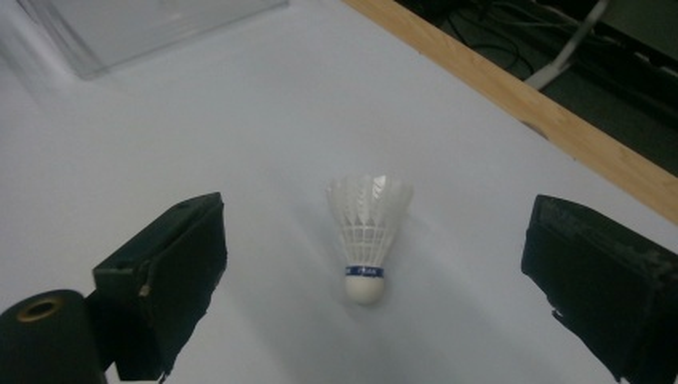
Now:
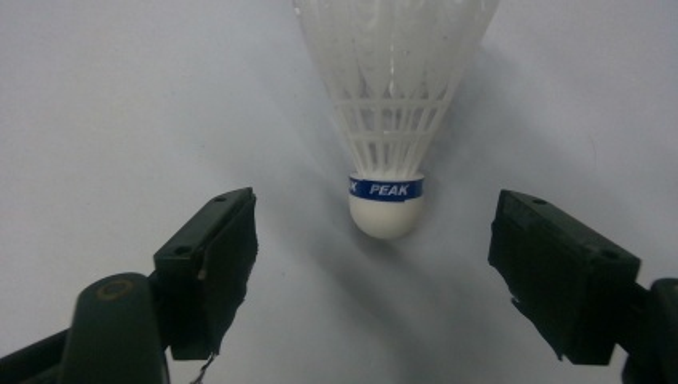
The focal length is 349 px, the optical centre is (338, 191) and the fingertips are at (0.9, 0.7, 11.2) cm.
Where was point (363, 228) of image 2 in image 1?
[351, 294]
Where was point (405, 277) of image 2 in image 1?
[373, 333]
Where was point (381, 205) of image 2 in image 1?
[362, 278]
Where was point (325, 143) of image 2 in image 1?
[331, 256]
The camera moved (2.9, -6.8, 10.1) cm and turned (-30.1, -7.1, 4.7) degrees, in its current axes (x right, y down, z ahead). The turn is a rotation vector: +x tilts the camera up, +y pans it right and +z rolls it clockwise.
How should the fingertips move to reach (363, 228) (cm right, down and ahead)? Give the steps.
In image 1: (351, 294)
Lens distortion: small
With the camera's turn undone = (351, 294) rotated by (30.1, 7.1, -4.7) degrees = (396, 103)
Parallax in y = 103 - 228 = -125 px
Pixels from centre = 103 - 191 = -88 px
Depth = (focal length * move down - pixels from centre * move ahead) / parallax = (349 * (-6.8) - (-88) * 10.1) / (-125) = (-2373.2 - (-888.8)) / (-125) = -1484.4 / (-125) = 11.9 cm
Right of the camera = (x - centre x) * depth / focal length = (363 - 338) * 11.9 / 349 = 0.9 cm
Down from the camera = (y - centre y) * depth / focal length = (228 - 191) * 11.9 / 349 = 1.3 cm
From the fingertips = (right, down, depth) - fingertips = (0.9, 1.3, 11.9) - (0.9, 0.7, 11.2) = (0.0, 0.6, 0.7) cm
Between the fingers? yes
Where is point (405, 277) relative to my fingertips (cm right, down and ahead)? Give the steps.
In image 1: (373, 333)
Lens distortion: small
With the camera's turn undone = (373, 333) rotated by (30.1, 7.1, -4.7) degrees = (418, 138)
Parallax in y = 138 - 277 = -139 px
Pixels from centre = 138 - 191 = -53 px
Depth = (focal length * move down - pixels from centre * move ahead) / parallax = (349 * (-6.8) - (-53) * 10.1) / (-139) = (-2373.2 - (-535.3)) / (-139) = -1837.9 / (-139) = 13.2 cm
Right of the camera = (x - centre x) * depth / focal length = (405 - 338) * 13.2 / 349 = 2.5 cm
Down from the camera = (y - centre y) * depth / focal length = (277 - 191) * 13.2 / 349 = 3.3 cm
From the fingertips = (right, down, depth) - fingertips = (2.5, 3.3, 13.2) - (0.9, 0.7, 11.2) = (1.6, 2.6, 2.0) cm
Between the fingers? no
